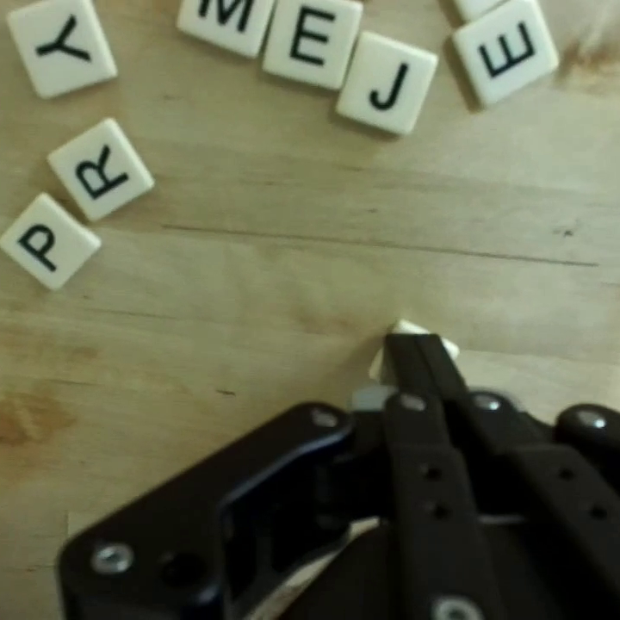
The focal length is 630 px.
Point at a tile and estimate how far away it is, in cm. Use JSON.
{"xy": [58, 35], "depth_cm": 14.0}
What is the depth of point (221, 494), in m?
0.098
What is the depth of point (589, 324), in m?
0.175
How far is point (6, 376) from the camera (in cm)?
17.9
